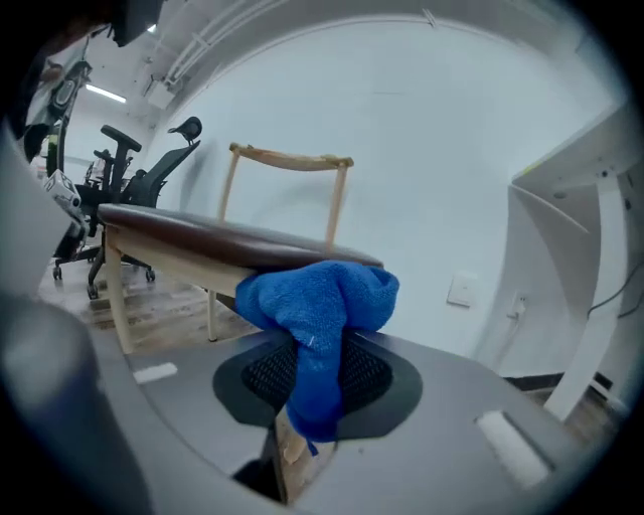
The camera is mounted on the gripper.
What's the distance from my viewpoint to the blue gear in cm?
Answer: Not in frame
